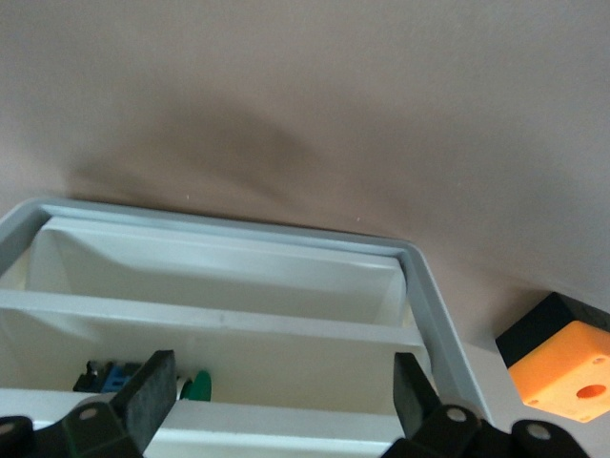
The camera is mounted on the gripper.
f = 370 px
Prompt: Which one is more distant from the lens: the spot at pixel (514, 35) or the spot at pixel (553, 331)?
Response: the spot at pixel (553, 331)

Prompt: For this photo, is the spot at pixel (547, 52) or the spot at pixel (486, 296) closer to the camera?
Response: the spot at pixel (547, 52)

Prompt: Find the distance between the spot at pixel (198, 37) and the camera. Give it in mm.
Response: 205 mm

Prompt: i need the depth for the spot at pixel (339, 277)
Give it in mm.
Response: 282 mm

